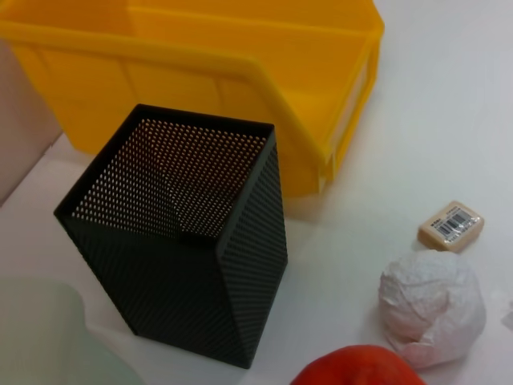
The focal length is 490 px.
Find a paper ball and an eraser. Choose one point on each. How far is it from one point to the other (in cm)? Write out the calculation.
Paper ball: at (433, 305), depth: about 22.8 cm
Eraser: at (450, 225), depth: about 28.7 cm
Offset in the image plane: about 4.6 cm
Depth offset = 28.7 - 22.8 = 5.9 cm
Straight-line distance = sqrt(offset in the image plane^2 + depth offset^2) = sqrt(4.6^2 + 5.9^2) = 7.5 cm
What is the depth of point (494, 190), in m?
0.316
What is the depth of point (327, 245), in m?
0.303
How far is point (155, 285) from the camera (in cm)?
21.4
